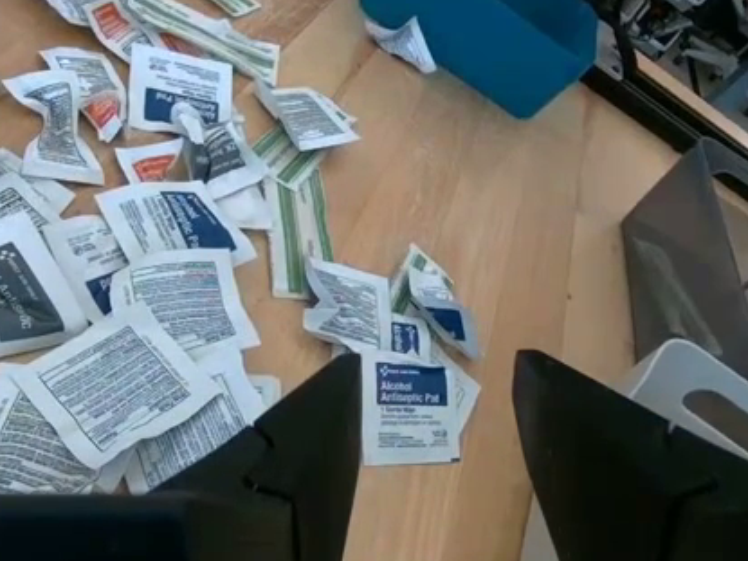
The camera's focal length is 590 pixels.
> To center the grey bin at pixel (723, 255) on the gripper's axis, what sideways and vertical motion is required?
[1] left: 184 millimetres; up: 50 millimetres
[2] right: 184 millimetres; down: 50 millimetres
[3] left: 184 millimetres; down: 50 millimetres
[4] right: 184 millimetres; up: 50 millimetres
[2] right: 184 millimetres; down: 50 millimetres
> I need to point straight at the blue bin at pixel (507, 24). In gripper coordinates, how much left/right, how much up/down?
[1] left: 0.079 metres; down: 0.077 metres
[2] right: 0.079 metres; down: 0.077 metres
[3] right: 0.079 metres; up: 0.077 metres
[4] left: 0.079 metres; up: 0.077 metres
[3] right: 0.079 metres; up: 0.077 metres
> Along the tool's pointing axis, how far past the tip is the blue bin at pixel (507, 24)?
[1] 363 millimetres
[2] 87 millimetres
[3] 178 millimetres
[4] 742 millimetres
[1] 363 millimetres
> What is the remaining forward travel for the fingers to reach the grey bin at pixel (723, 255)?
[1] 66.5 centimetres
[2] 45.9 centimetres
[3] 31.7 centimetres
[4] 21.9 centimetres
[4] 21.9 centimetres
